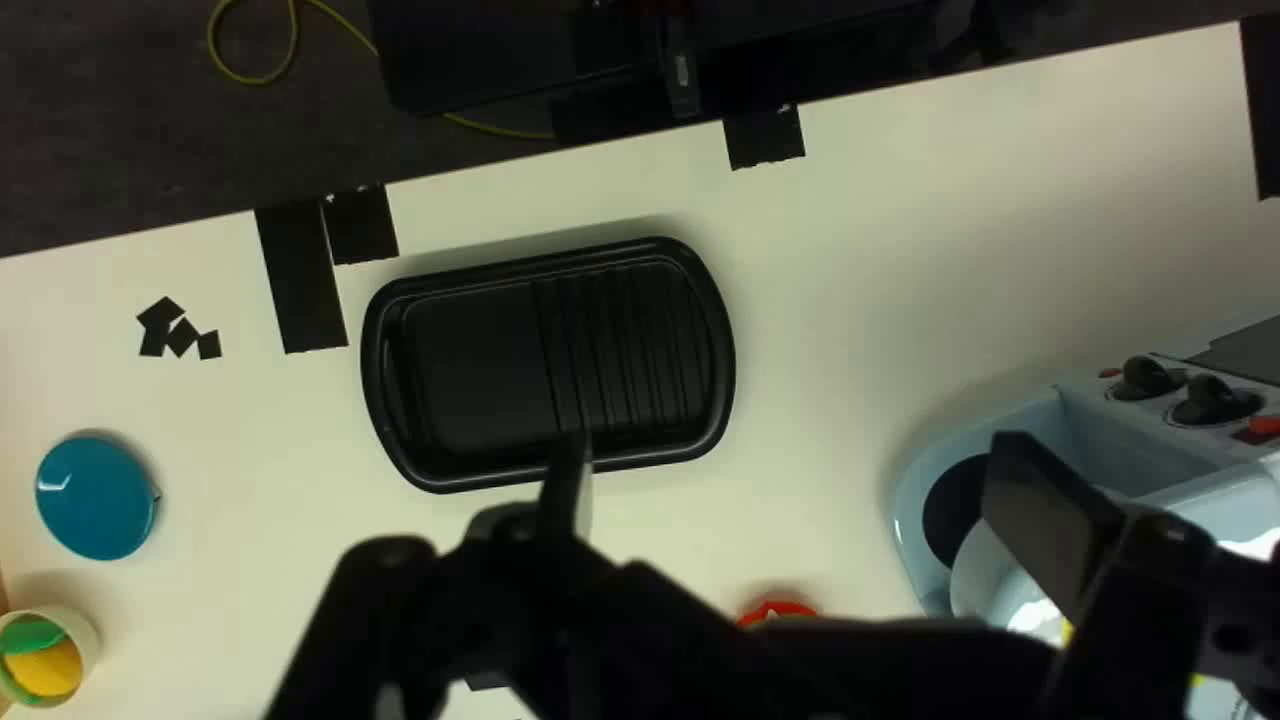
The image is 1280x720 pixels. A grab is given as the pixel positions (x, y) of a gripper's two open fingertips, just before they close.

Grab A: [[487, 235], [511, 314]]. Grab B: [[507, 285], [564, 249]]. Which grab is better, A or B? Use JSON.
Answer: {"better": "A", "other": "too_narrow"}

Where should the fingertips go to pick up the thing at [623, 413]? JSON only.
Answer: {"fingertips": [[528, 233], [543, 301]]}

